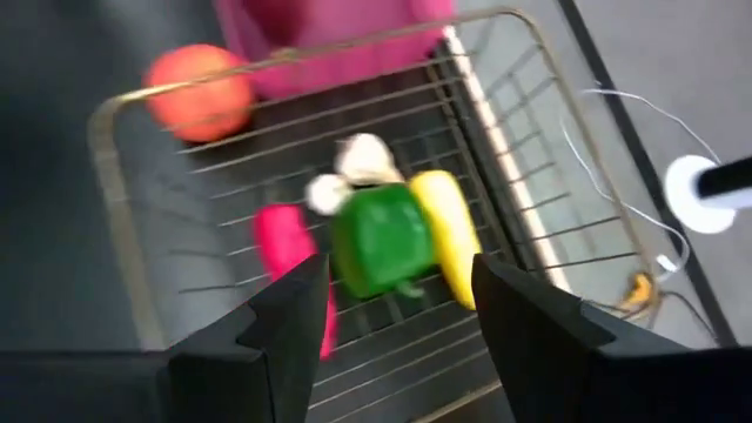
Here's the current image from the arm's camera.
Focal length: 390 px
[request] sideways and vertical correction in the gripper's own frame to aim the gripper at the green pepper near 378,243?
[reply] 0.7 centimeters to the left, then 6.0 centimeters down
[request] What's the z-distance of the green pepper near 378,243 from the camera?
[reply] about 26.5 centimeters
